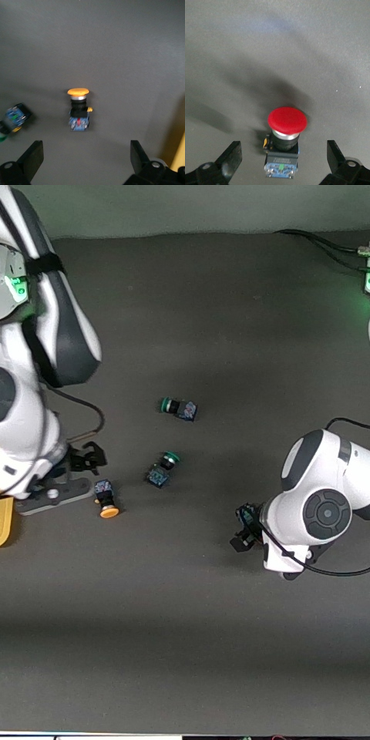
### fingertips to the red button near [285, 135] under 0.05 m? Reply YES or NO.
YES.

